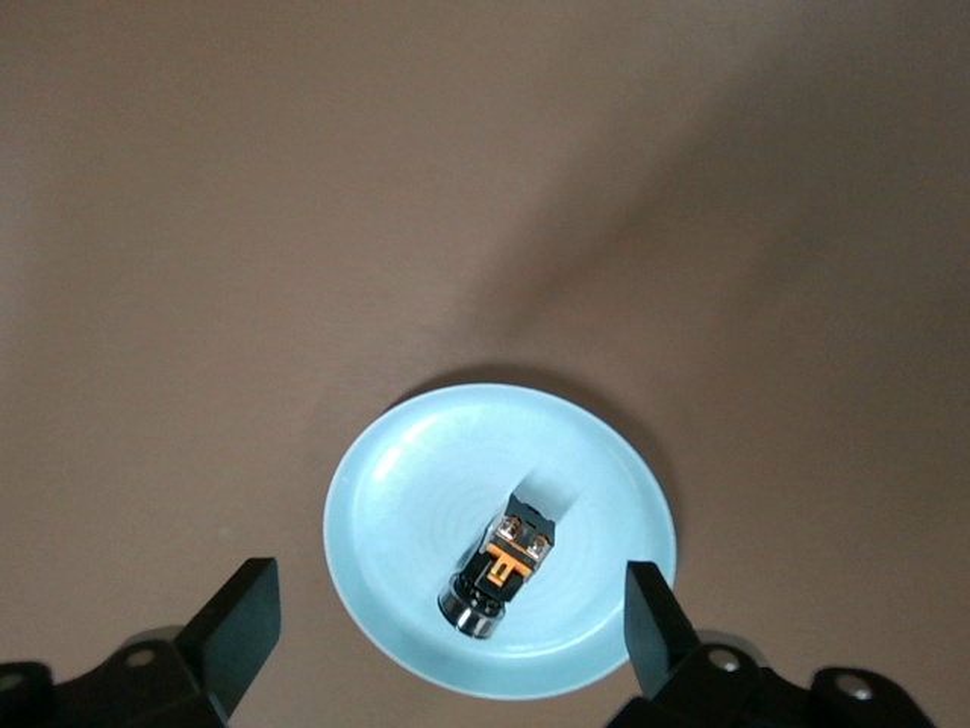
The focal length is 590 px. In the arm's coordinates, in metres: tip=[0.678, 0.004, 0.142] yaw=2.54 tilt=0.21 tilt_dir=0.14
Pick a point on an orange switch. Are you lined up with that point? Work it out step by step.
Orange switch: at (505, 567)
Spot straight below the gripper: (509, 435)
Error right in the image ≈ 0.000 m
Error up in the image ≈ -0.058 m
Image right, in the arm's axes = (cos(yaw), sin(yaw)) = (cos(2.54), sin(2.54)) = (-0.824, 0.566)
Image up, in the arm's axes = (-sin(yaw), cos(yaw)) = (-0.566, -0.824)
Move = error right × image right + error up × image up = 0.000 × (-0.824, 0.566) + (-0.058) × (-0.566, -0.824) = (0.033, 0.048) m
Goal = tip + move = (0.678, 0.004) + (0.033, 0.048) = (0.711, 0.052) m
Length of the move = √(0.033² + 0.048²) = 0.058 m
Lined up (within 0.02 m)? 0.058 ≥ 0.02, so no
